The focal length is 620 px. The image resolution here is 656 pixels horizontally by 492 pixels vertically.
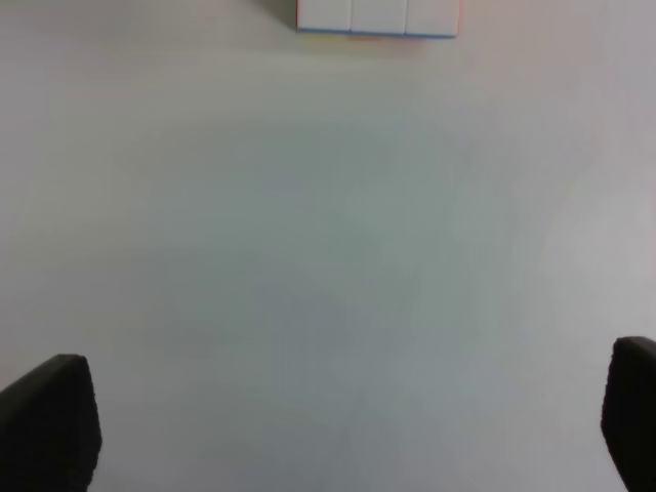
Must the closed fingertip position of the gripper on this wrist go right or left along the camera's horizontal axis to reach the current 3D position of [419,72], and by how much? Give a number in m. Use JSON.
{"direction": "right", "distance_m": 0.034}

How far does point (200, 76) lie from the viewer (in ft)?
0.872

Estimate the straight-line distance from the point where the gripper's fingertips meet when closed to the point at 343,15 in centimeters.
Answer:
13.9

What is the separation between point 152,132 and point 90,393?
0.174 meters

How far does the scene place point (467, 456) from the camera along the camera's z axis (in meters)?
0.325

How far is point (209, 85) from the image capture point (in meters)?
0.267

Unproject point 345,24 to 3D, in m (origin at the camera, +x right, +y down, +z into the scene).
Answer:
(0.005, -0.075, 0.211)

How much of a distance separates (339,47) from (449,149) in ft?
0.215

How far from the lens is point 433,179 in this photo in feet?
0.932

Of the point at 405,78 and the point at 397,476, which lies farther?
the point at 397,476

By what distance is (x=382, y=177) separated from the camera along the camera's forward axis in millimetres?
283

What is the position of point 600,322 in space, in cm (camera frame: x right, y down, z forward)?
(13.1, 3.7, 30.8)

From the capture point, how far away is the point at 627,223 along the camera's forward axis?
0.967 ft

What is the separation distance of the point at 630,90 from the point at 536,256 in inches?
3.28

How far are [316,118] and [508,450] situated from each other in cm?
19.6

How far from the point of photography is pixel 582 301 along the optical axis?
1.000ft

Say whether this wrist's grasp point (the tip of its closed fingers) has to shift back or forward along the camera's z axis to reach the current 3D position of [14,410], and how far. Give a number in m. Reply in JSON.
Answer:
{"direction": "back", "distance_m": 0.026}

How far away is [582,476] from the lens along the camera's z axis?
333mm

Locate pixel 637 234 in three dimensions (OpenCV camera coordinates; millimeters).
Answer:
(143, -6, 296)

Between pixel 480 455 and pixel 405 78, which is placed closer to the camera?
pixel 405 78

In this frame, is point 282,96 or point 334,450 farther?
point 334,450

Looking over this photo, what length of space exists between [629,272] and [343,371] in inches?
5.71

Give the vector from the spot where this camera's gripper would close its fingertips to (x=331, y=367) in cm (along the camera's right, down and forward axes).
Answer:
(-0.4, 3.1, 18.7)

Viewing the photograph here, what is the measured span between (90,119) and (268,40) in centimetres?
8.2

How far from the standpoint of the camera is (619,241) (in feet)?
0.974
